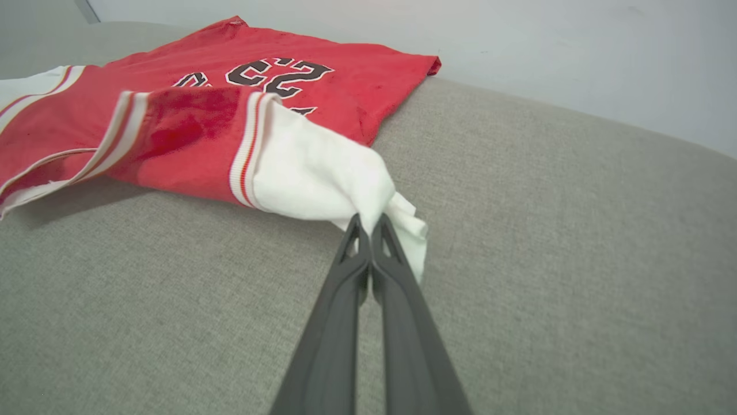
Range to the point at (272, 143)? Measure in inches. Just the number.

5.2

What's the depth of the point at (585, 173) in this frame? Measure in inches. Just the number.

9.1

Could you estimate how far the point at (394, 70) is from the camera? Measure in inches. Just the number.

13.0

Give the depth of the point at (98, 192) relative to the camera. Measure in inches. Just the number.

8.2

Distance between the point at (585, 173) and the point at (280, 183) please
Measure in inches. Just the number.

9.7

